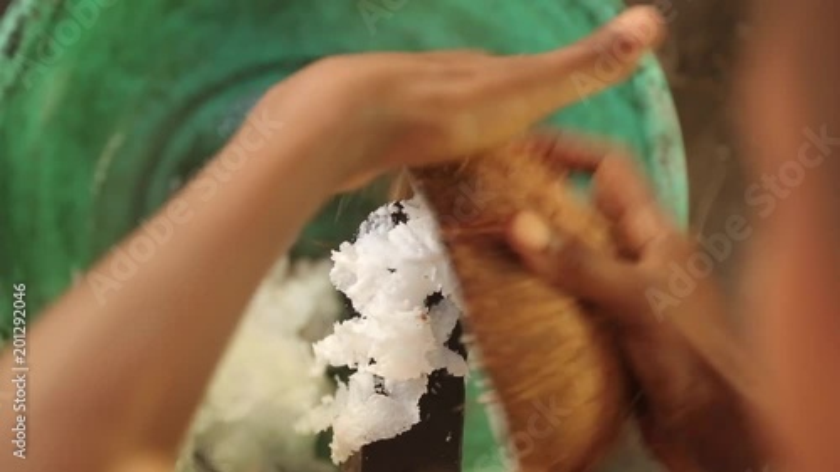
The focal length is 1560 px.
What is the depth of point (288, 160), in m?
0.549
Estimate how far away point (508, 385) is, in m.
0.574
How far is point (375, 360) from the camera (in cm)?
57.2
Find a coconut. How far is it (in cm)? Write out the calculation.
Position in the image: (528, 309)
Edge pixels: (481, 155), (582, 467)
Apparent size = sqrt((582 - 481)^2 + (467 - 155)^2) = 328 px
True size ≈ 12.0 cm
Distance = focal length * true size / apparent size = 1560 * 12.0 / 328 = 57.1 cm
